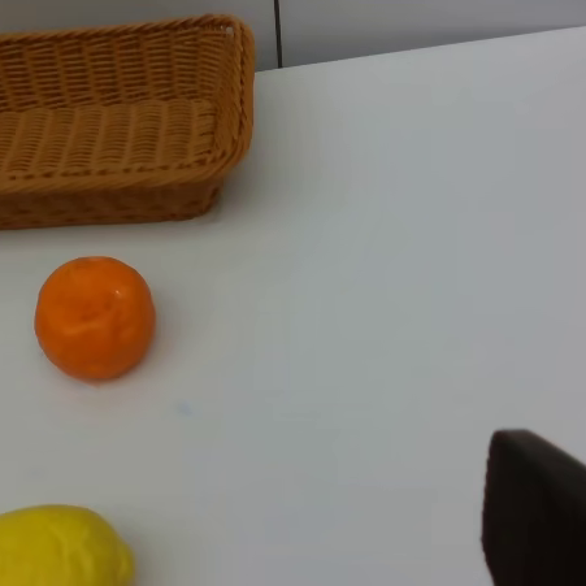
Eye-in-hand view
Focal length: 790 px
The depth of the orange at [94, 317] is 0.44 m.
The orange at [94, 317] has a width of 0.07 m.
